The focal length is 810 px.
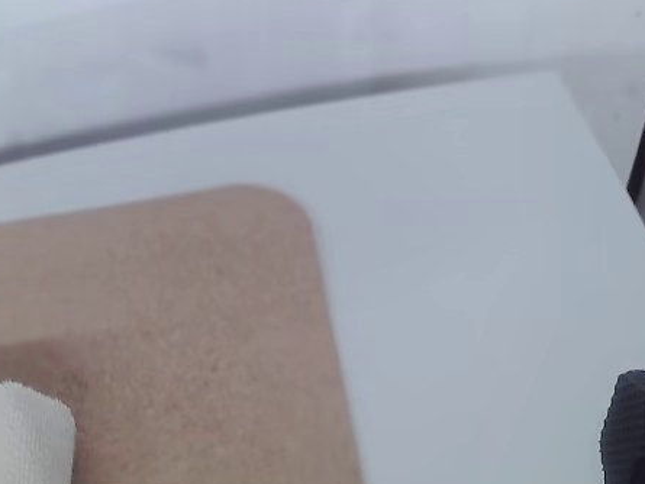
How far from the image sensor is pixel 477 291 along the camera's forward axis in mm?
381

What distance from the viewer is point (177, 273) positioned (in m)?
0.398

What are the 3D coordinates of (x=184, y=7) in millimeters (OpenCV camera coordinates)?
(-90, -154, 502)

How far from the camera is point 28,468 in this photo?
1.042ft

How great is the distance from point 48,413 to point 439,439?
0.173 meters

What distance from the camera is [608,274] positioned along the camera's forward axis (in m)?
0.381

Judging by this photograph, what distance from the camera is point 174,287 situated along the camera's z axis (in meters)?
0.392

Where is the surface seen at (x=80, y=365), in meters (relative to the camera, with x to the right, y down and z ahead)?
(-0.116, 0.060, 0.366)

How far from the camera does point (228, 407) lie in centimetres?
35.0

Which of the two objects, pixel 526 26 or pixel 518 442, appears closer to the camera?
pixel 518 442

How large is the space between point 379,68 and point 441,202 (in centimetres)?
20.1

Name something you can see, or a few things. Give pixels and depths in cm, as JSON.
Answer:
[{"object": "towel", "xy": [15, 471], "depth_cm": 31.8}]

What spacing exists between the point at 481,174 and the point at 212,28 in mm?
214

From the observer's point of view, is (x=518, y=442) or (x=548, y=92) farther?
(x=548, y=92)

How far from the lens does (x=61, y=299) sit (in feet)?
1.282

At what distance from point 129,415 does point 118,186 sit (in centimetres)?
14.6

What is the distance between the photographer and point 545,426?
334 millimetres

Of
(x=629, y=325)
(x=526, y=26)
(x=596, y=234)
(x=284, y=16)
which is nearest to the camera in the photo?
(x=629, y=325)
